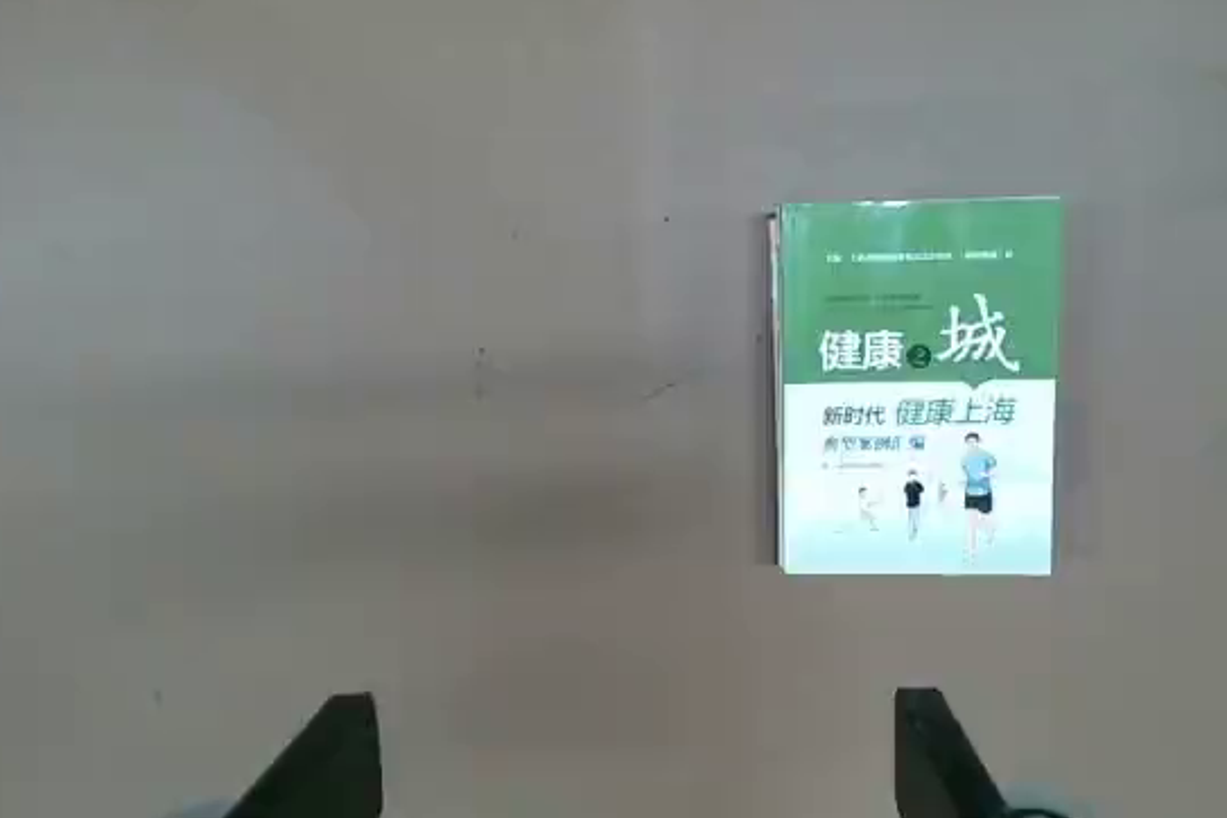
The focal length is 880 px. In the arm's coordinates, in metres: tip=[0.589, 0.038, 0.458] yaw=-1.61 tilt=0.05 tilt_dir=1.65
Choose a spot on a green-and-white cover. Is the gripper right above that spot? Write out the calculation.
Green-and-white cover: pixel (918, 310)
Spot straight below the gripper: (711, 388)
Error right in the picture ≈ 0.131 m
Error up in the picture ≈ 0.053 m
Picture right, in the arm's axes = (cos(yaw), sin(yaw)) = (cos(-1.61), sin(-1.61)) = (-0.039, -0.999)
Picture up, in the arm's axes = (-sin(yaw), cos(yaw)) = (0.999, -0.039)
Move = error right × picture right + error up × picture up = 0.131 × (-0.039, -0.999) + 0.053 × (0.999, -0.039) = (0.048, -0.133) m
Goal = tip + move = (0.589, 0.038) + (0.048, -0.133) = (0.637, -0.095) m
Distance to move = √(0.048² + (-0.133)²) = 0.141 m
Lined up (within 0.02 m)? 0.141 ≥ 0.02, so no
